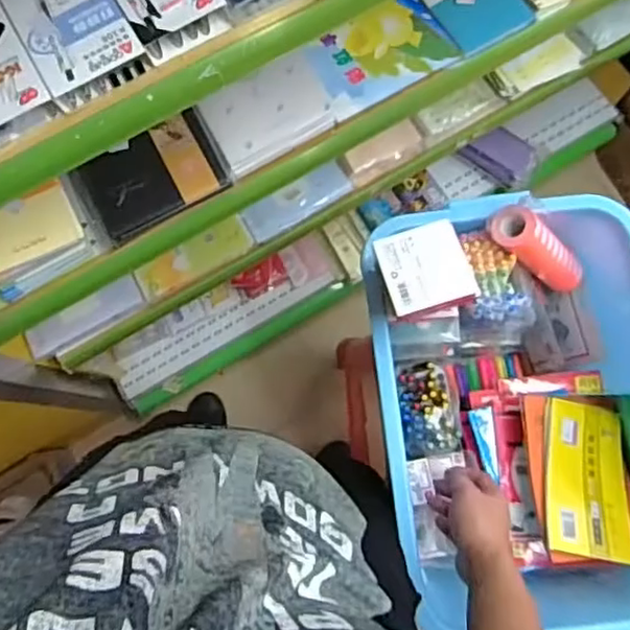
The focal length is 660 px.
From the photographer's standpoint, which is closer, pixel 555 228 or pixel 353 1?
pixel 353 1

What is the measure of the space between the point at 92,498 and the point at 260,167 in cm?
44.8

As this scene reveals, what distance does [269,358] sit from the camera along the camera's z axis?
153.1 cm

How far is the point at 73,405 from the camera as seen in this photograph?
1329 millimetres

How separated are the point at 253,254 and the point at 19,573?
77.3cm

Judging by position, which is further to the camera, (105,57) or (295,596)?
(105,57)

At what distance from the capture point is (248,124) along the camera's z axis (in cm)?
74.0

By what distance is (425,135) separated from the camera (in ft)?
3.441

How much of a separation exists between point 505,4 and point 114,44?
55.1 cm

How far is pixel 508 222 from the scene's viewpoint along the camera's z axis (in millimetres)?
780

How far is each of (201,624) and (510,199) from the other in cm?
61.5

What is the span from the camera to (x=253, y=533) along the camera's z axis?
40.7 centimetres

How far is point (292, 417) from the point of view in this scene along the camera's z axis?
149.8 cm

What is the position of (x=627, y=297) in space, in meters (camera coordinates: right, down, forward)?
(0.388, -0.031, 0.843)

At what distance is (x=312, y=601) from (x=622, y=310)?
0.640 meters

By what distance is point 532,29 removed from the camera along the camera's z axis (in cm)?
79.5

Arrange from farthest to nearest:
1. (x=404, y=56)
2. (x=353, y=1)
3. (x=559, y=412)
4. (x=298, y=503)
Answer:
1. (x=559, y=412)
2. (x=404, y=56)
3. (x=353, y=1)
4. (x=298, y=503)

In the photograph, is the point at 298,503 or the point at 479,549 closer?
the point at 298,503

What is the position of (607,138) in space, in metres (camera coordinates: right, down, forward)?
(0.665, -0.413, 1.475)

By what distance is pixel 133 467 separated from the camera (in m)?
0.444

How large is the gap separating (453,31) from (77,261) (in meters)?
0.538

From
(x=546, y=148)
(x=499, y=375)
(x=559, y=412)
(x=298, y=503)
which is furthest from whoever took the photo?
(x=546, y=148)

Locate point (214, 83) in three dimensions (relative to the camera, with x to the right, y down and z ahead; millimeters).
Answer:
(-82, -191, 506)
